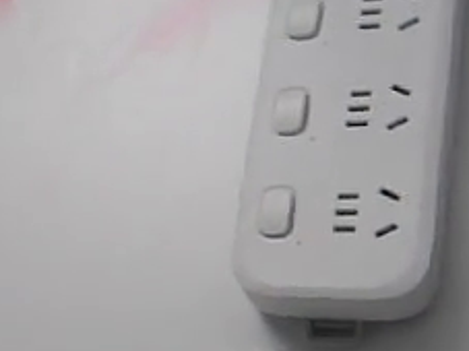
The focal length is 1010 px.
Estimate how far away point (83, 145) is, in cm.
45.9
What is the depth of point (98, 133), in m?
0.46
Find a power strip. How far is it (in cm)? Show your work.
Pixel: (344, 186)
Opposite edges: (265, 55), (452, 74)
Size in the image = sqrt((452 - 265)**2 + (74 - 55)**2) = 188 px
Physical size ~ 7.1 cm
Distance = focal length * physical size / size in the image = 1010 * 7.1 / 188 = 38.1 cm
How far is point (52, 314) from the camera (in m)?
0.43
